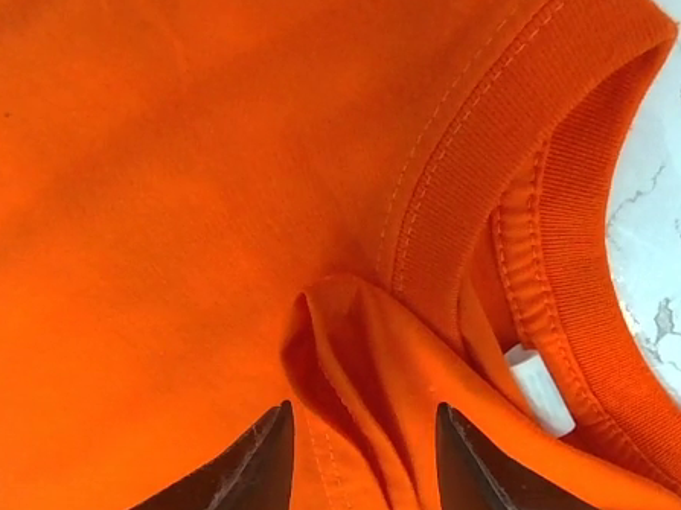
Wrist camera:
the orange cloth at (192, 200) lateral displacement: 4 cm left
